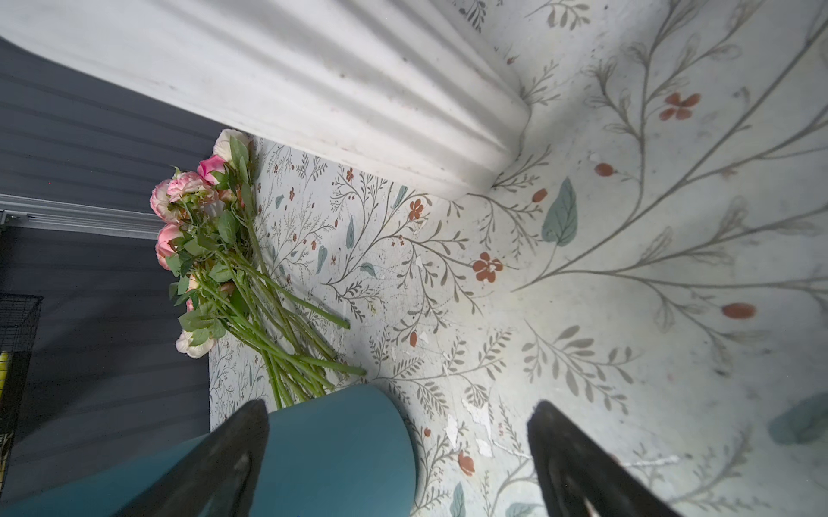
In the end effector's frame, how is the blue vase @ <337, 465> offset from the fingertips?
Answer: 1.3 inches left, 3.7 inches down, 1.5 inches forward
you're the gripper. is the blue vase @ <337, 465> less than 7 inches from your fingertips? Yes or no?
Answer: Yes
